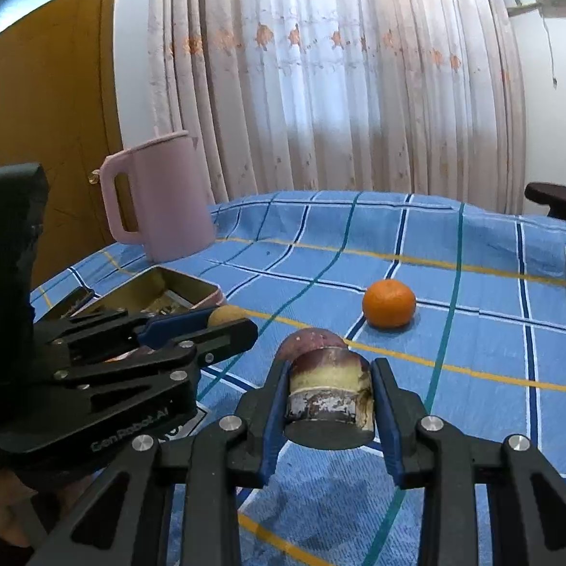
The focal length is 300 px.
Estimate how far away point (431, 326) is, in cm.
24.7
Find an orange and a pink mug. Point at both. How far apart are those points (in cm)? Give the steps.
Orange: pixel (387, 302), depth ≈ 24.4 cm
Pink mug: pixel (161, 169), depth ≈ 39.7 cm
Gap across the image ≈ 37.8 cm
Depth gap = 39.7 - 24.4 = 15.3 cm
Straight-line distance = √(gap across the image² + depth gap²) = √(37.8² + 15.3²) = 40.8 cm
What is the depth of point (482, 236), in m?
0.314
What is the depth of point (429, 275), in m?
0.321
